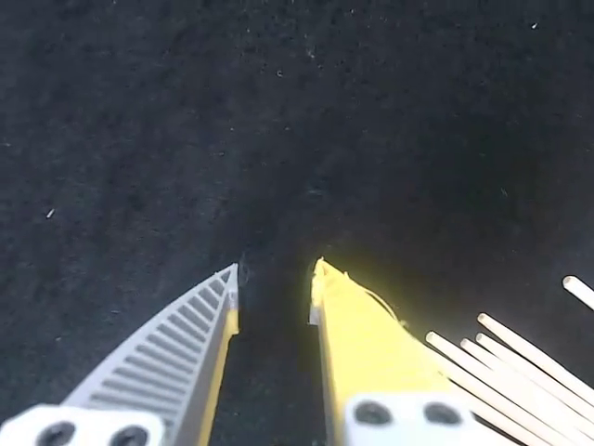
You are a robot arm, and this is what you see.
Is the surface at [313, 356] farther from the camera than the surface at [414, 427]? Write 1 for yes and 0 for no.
1

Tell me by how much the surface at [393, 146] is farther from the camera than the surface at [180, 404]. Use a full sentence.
Compared with the surface at [180, 404], the surface at [393, 146] is farther from the lens by 0.078 metres.

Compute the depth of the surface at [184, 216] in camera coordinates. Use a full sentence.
The range from the camera to the surface at [184, 216] is 0.151 metres.

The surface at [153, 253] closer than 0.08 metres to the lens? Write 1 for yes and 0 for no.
0

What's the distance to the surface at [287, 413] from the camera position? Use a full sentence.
The surface at [287, 413] lies at roughly 0.157 metres from the camera.

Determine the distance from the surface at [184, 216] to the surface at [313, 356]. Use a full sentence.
The distance from the surface at [184, 216] to the surface at [313, 356] is 0.070 metres.

